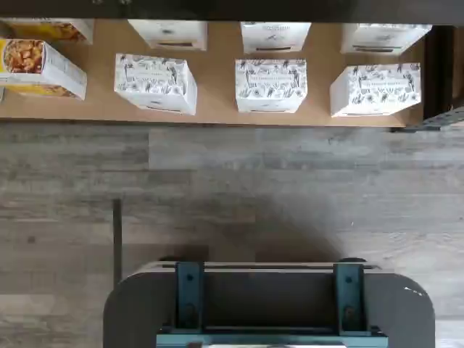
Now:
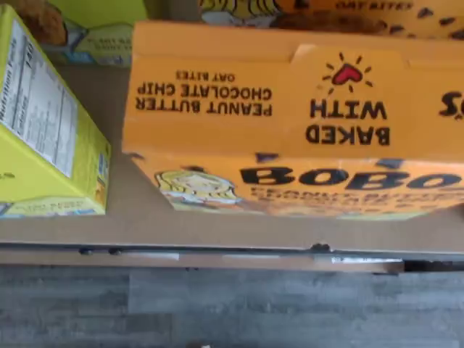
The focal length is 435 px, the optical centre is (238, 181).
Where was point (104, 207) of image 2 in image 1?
out of view
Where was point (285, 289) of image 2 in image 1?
[300, 147]
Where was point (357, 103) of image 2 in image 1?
out of view
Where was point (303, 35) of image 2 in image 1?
out of view
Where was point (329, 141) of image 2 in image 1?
out of view
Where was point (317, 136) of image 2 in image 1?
out of view
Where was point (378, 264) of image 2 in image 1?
[395, 119]
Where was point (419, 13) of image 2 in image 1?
out of view
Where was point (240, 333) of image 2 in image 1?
[256, 187]
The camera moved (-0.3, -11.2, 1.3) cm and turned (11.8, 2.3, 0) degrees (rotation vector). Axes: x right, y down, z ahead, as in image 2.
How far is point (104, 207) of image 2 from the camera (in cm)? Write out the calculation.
Same point in image 1: out of view, so can't triangulate
Estimated depth ≈ 28.6 cm
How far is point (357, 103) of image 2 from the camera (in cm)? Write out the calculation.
Same point in image 1: out of view, so can't triangulate
Estimated depth ≈ 15.2 cm
